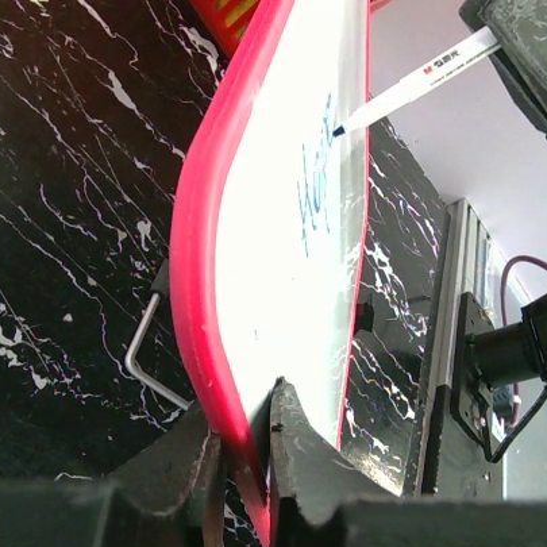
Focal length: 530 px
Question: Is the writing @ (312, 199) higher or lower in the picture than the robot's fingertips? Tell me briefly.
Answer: In the picture, the writing @ (312, 199) appears higher than the robot's fingertips.

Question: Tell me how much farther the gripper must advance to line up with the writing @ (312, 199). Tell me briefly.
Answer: About 7.0 centimetres along the axis.

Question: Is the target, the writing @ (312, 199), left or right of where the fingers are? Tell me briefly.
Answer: Right, as far as I can tell.

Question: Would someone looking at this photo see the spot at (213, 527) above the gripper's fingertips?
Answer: No.

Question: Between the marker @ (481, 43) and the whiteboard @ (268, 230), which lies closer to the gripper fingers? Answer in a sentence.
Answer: That's the whiteboard.

